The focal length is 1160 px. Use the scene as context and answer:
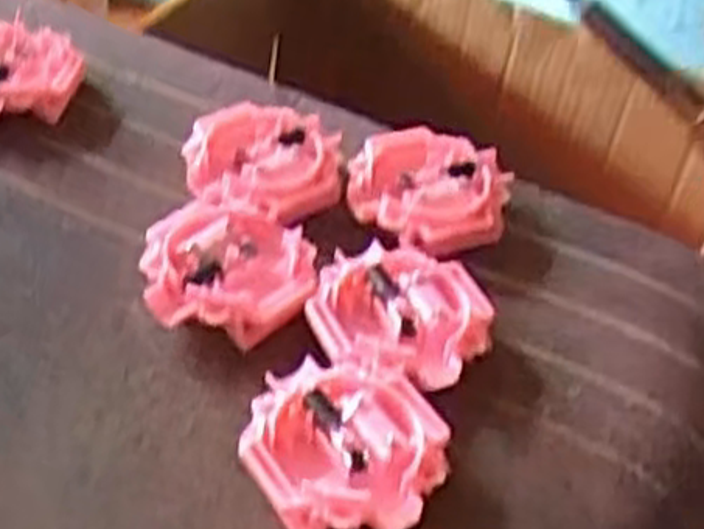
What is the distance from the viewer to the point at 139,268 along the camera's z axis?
355 mm

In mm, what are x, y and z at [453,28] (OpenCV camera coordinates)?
(82, -192, 951)

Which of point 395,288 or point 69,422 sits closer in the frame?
point 69,422

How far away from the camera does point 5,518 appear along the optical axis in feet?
0.972

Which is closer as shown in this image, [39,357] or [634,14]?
[39,357]

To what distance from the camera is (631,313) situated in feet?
1.233

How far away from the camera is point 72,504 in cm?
30.2

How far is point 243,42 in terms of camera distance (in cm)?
89.2

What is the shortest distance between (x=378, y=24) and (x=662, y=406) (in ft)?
1.810

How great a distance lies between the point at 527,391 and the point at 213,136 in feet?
0.453

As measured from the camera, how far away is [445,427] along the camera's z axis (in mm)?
317

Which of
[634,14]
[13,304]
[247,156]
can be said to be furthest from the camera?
[634,14]

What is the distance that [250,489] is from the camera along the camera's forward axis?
0.306m

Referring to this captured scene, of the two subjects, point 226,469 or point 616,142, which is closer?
point 226,469

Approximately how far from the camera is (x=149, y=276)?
13.78 inches

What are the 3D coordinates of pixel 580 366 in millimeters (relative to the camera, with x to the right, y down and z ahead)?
(69, 31, 357)

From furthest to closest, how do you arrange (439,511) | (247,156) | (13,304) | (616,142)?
(616,142) > (247,156) > (13,304) > (439,511)

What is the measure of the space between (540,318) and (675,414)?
0.162 feet

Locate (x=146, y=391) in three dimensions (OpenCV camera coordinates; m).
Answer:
(-0.060, 0.037, 0.333)

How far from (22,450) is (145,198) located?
0.368 ft

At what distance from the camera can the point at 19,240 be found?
372mm

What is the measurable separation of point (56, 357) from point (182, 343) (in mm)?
38

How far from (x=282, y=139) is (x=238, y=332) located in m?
0.086
